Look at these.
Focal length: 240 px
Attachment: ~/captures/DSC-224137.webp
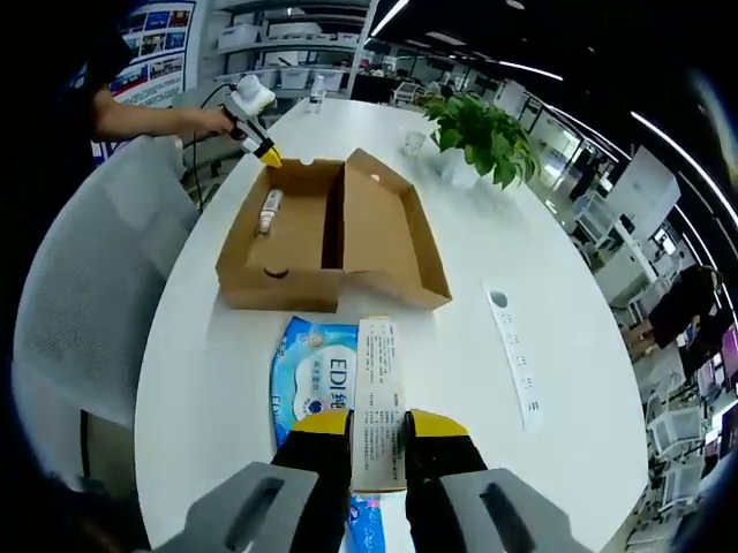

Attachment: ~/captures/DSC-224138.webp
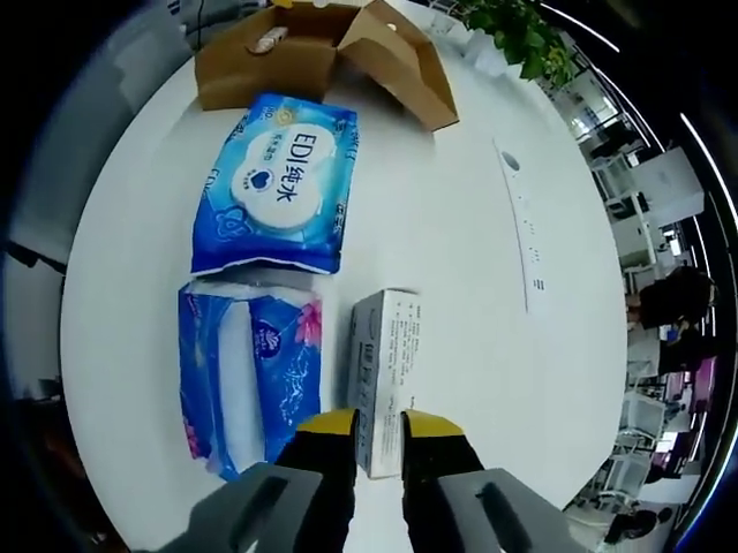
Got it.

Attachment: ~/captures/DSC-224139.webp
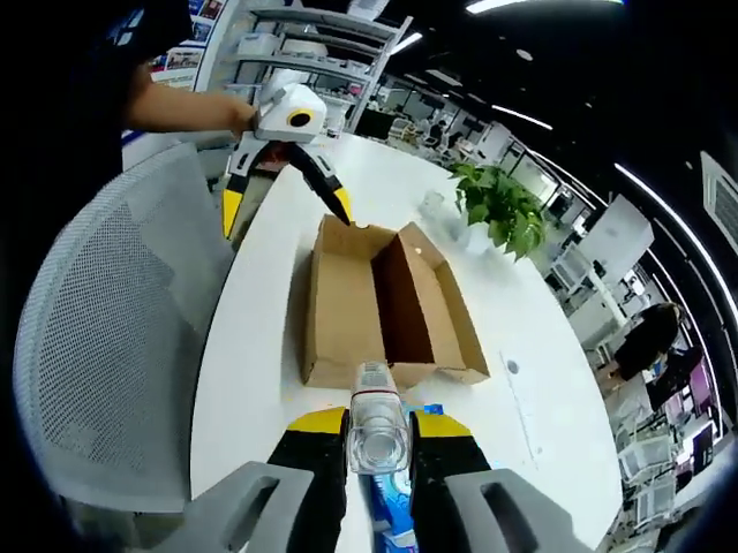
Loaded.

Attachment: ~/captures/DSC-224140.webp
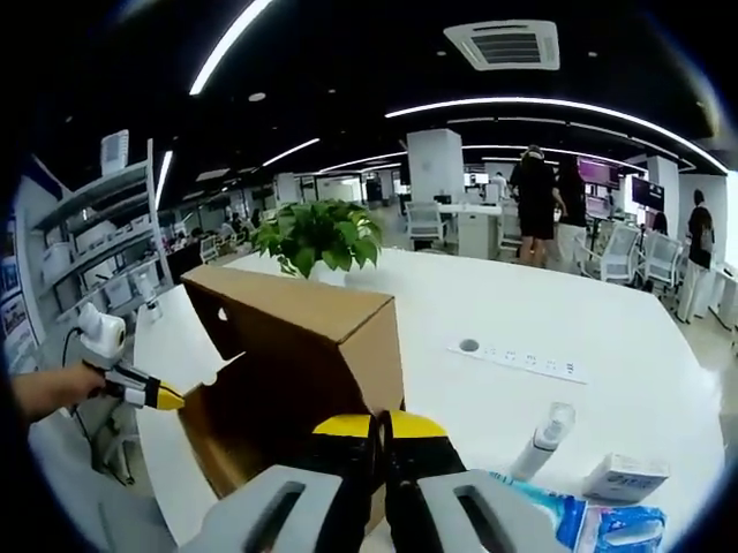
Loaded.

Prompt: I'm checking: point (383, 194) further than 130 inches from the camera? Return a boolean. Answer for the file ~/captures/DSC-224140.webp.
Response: true

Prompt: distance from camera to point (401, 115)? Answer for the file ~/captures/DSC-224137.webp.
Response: approx. 46.6 inches

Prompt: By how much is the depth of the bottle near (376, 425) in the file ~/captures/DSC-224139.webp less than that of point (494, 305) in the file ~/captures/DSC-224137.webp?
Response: 12.9 inches

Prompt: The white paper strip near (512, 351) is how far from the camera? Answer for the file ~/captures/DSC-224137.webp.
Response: approx. 14.6 inches

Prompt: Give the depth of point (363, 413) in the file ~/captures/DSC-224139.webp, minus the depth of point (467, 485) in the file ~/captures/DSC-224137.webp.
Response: 2.2 inches

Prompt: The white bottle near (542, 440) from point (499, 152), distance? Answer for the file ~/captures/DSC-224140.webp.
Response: approx. 272.0 inches

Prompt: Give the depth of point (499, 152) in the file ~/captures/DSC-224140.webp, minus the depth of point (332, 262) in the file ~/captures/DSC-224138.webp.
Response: 191.0 inches

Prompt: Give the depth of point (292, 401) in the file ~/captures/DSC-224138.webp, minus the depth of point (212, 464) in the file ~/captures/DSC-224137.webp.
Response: -2.3 inches

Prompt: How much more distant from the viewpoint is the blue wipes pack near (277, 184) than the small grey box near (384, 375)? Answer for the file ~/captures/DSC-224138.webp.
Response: approx. 0.9 inches

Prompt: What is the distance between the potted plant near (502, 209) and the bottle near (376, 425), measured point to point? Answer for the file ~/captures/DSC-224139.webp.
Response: approx. 27.7 inches

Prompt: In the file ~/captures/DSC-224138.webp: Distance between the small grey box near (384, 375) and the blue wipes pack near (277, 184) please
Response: approx. 5.9 inches

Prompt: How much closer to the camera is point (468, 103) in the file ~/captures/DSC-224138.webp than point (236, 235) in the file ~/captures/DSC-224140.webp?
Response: 179.6 inches

